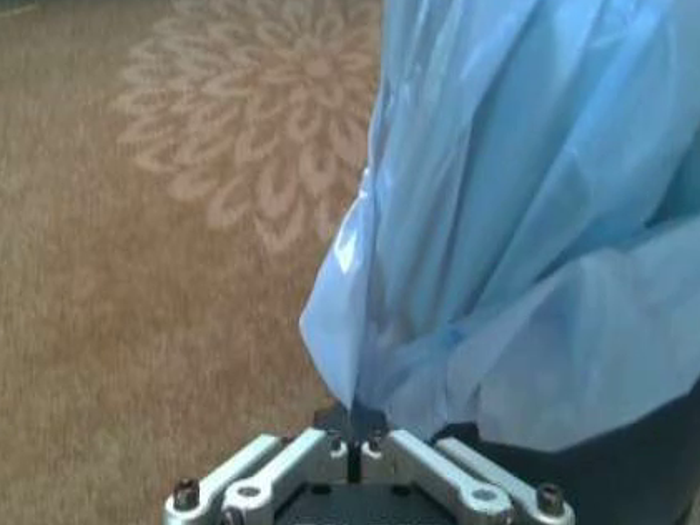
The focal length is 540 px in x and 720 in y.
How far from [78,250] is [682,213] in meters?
0.422

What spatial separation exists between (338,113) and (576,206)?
0.420m

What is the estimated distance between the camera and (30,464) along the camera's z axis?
33.4 centimetres

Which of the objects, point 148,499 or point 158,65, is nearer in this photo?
point 148,499

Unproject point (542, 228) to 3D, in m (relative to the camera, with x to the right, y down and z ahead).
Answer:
(0.061, -0.008, 0.174)

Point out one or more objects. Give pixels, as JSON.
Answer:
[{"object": "trash bin", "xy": [647, 462]}]

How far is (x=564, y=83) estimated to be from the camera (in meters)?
0.159

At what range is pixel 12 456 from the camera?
1.106 ft

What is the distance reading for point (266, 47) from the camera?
24.98 inches

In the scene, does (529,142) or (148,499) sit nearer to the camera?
(529,142)

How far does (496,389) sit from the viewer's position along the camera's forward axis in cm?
18.3

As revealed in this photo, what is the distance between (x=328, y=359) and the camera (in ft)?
0.673

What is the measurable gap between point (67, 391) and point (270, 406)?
141mm

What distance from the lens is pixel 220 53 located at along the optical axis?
62.0 centimetres

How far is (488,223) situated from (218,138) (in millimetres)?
401

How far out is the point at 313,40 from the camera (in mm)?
646

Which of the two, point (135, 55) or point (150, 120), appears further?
point (135, 55)

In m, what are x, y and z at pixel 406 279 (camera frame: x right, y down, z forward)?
(0.020, 0.004, 0.197)
